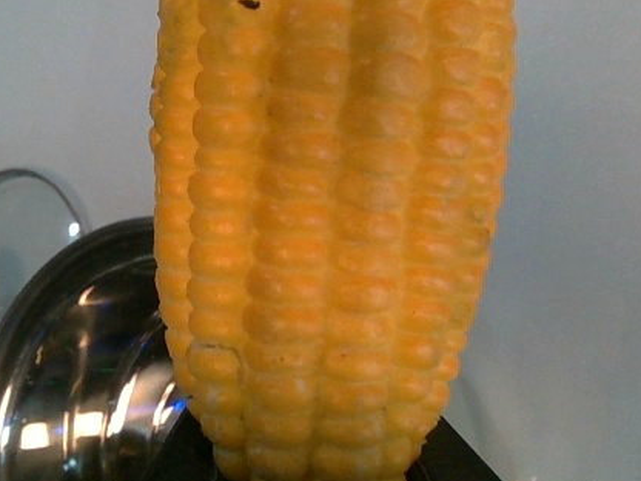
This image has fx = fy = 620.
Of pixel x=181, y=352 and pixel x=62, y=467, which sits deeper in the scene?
pixel x=62, y=467
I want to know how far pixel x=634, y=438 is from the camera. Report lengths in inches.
11.7
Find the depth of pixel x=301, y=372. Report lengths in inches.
2.7
